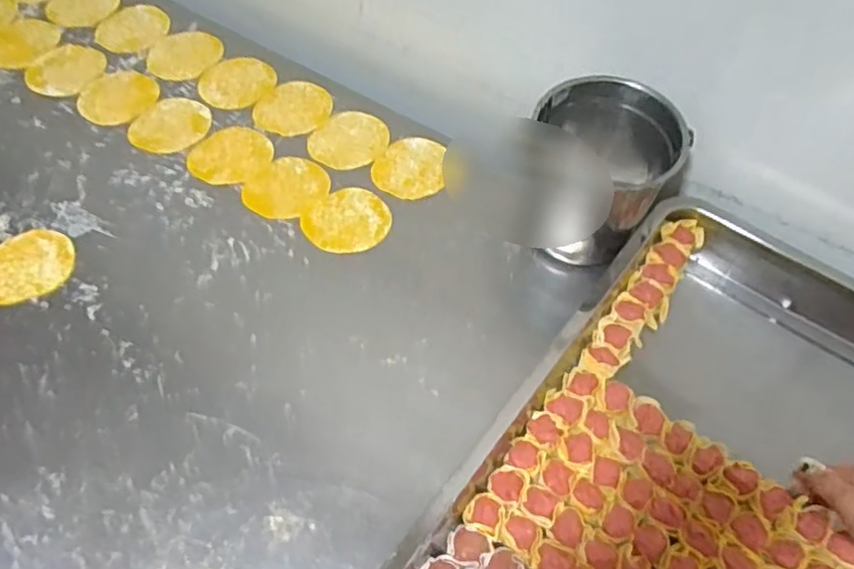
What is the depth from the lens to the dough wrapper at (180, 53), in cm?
82.0
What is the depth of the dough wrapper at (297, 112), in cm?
77.4
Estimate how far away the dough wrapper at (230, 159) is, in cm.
73.8
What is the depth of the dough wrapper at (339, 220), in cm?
69.2
